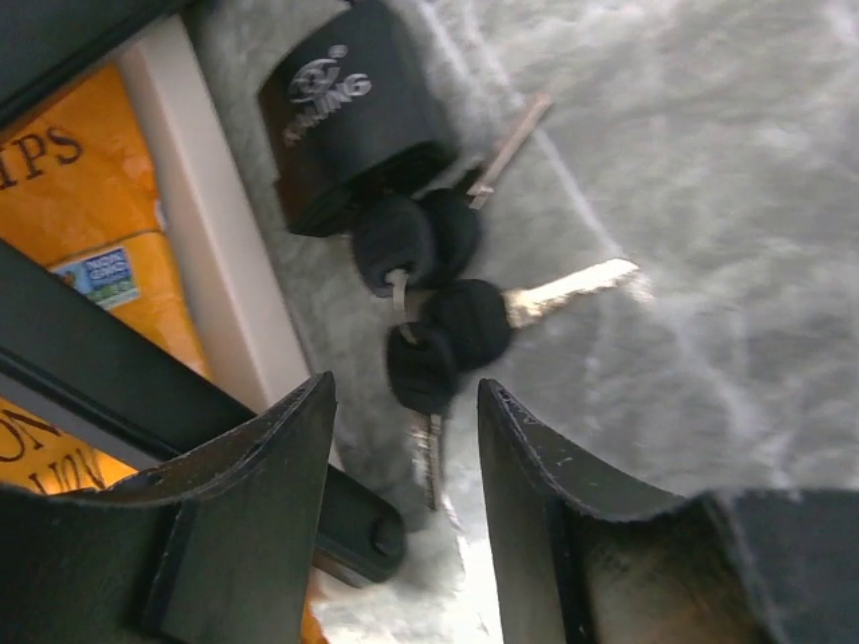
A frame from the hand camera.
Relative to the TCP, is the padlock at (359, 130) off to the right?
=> No.
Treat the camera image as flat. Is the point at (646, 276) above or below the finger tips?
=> Above.
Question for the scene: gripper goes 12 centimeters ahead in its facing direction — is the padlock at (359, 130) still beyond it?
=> No.
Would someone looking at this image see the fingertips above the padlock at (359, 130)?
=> No.
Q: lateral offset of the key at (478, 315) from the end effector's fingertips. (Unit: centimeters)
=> 2.0 centimeters right.
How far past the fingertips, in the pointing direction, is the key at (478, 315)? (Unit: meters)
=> 0.018 meters.
